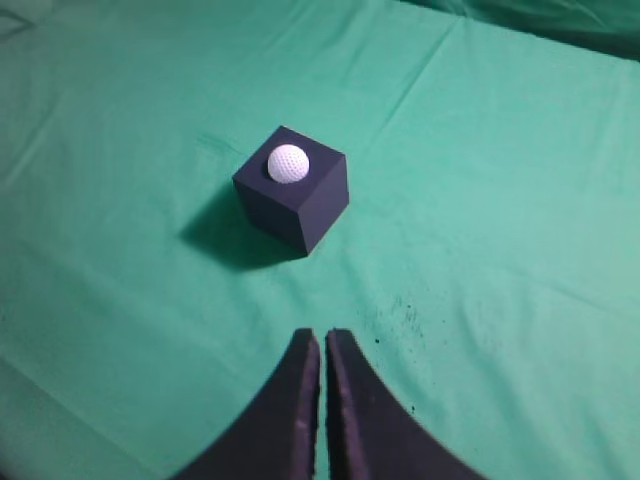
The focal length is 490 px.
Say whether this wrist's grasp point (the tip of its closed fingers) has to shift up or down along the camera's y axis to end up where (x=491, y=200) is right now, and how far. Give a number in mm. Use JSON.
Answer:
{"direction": "up", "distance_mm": 48}

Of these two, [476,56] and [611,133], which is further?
[476,56]

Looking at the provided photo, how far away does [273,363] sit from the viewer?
17.67 inches

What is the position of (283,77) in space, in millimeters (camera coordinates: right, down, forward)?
(-54, -199, 678)

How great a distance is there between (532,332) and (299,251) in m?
0.234

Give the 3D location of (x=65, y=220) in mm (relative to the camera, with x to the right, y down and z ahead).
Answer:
(-296, -2, 570)

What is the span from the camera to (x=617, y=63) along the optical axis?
62.6 centimetres

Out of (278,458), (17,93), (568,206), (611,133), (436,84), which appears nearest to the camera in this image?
(278,458)

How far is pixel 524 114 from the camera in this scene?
1.947ft

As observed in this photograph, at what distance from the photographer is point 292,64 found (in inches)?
27.23

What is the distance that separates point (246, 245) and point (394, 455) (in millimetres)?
467

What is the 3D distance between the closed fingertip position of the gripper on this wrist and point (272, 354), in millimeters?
349

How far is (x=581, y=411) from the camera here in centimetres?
40.3

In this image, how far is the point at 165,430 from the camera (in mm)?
425

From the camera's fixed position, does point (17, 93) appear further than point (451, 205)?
Yes

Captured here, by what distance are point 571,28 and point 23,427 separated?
780 mm

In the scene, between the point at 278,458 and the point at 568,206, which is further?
the point at 568,206

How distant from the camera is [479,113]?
0.601 meters

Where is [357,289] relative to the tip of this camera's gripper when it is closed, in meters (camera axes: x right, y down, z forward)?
(0.036, 0.041, 0.363)

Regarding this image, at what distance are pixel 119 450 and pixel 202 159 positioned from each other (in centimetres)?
32.9

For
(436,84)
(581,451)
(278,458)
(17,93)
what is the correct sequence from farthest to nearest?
1. (17,93)
2. (436,84)
3. (581,451)
4. (278,458)

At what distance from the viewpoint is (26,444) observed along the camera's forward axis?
1.408 feet

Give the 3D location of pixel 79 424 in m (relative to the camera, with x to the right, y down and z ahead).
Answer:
(-0.213, 0.178, 0.435)

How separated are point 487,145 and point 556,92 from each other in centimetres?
12.5

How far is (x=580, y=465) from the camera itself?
0.381 m

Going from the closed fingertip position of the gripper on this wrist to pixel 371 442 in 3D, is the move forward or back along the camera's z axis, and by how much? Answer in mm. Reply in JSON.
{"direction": "back", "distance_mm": 50}

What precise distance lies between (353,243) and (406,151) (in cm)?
14.0
